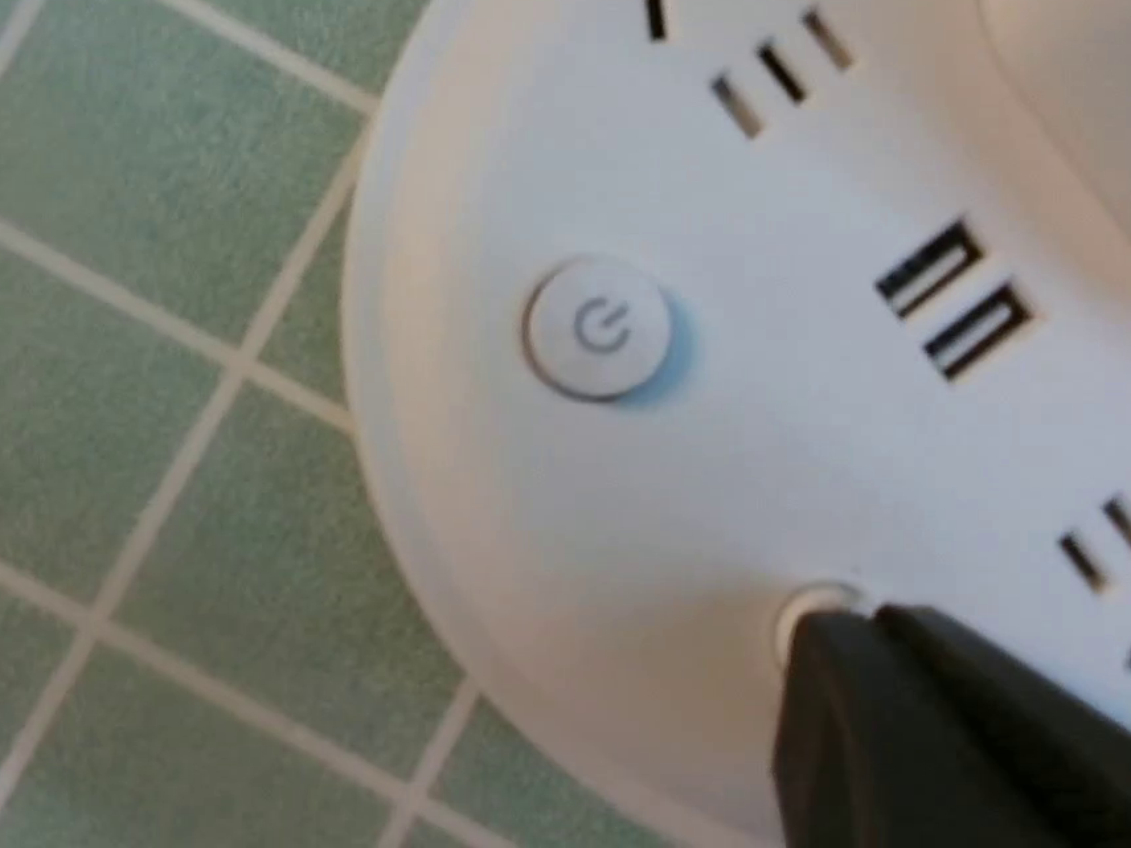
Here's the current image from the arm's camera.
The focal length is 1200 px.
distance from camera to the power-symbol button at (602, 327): 12.0 centimeters
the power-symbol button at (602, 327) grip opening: 1.4 centimeters
